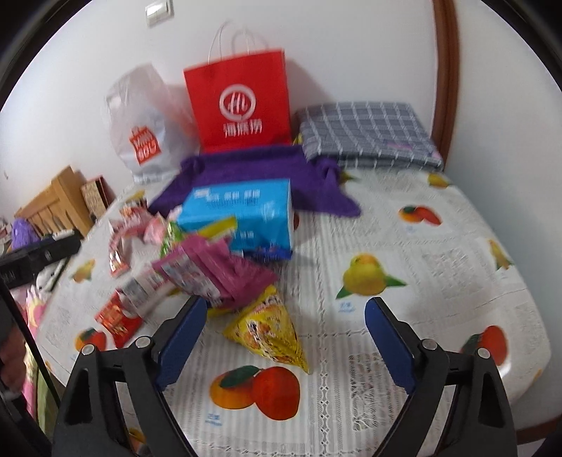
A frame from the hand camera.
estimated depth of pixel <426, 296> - 0.206 m
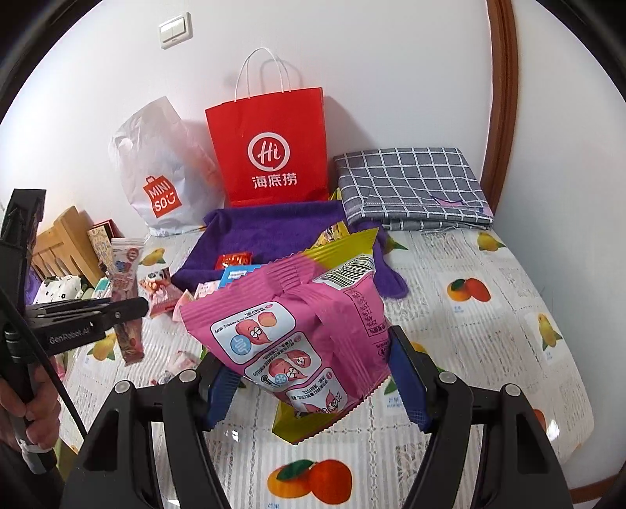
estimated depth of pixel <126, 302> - 0.153 m
